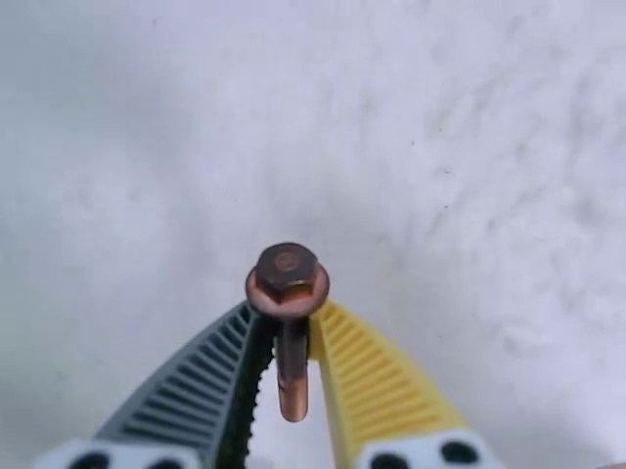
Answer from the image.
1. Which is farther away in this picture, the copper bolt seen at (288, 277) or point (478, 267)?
Point (478, 267).
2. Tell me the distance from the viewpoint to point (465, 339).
22.0 centimetres.
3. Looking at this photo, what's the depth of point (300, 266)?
10.6 centimetres.
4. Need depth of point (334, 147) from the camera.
17.8 centimetres.
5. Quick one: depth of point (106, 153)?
18.2 centimetres.
